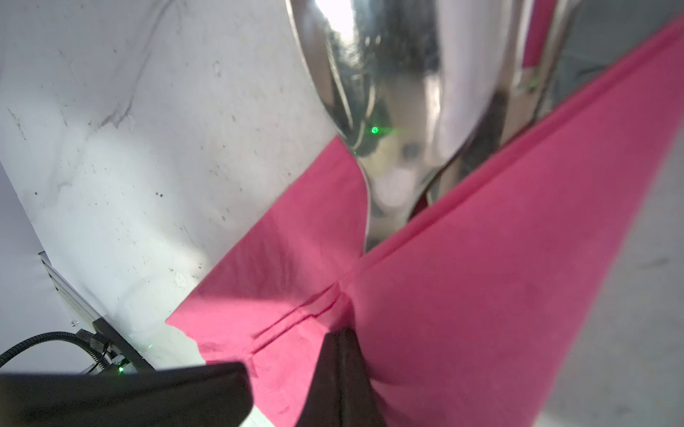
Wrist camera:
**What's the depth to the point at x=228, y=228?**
around 4.5 inches

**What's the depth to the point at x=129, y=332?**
around 11.1 inches

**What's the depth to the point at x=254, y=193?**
around 3.8 inches

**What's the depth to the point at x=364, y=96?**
around 2.2 inches

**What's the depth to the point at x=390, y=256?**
around 2.4 inches

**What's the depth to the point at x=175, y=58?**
around 3.6 inches

